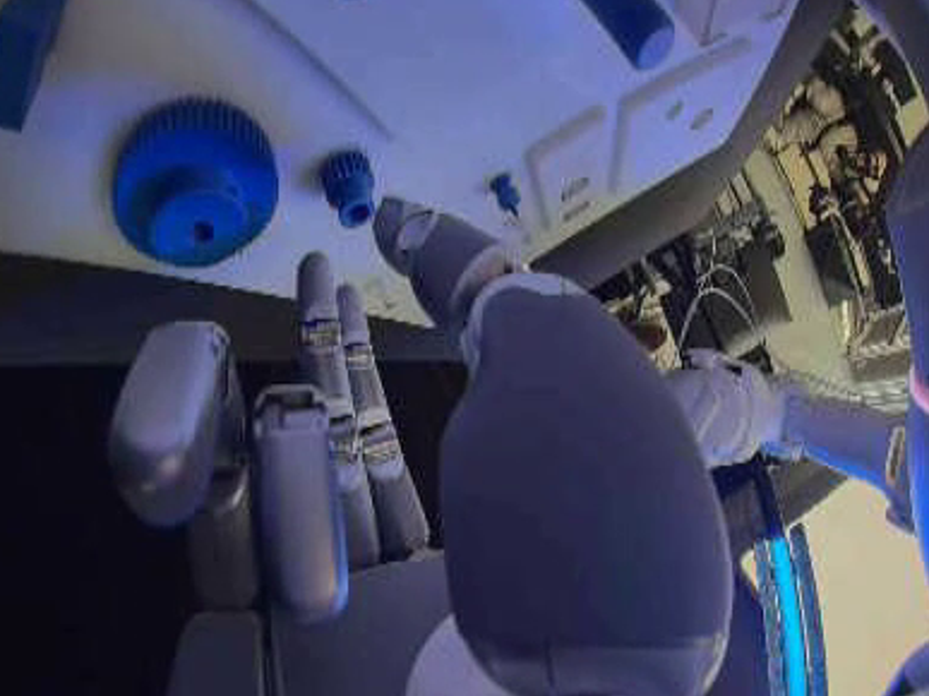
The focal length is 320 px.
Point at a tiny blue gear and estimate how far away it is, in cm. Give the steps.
Position in the image: (349, 178)
Opposite edges: (338, 152), (362, 224)
Size in the image = √((362 - 338)² + (224 - 152)²) = 76 px
Real size ≈ 2.7 cm
Depth = focal length × real size / size in the image = 320 × 2.7 / 76 = 11.4 cm
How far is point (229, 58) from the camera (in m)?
0.07
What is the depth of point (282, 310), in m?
0.21
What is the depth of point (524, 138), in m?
0.16
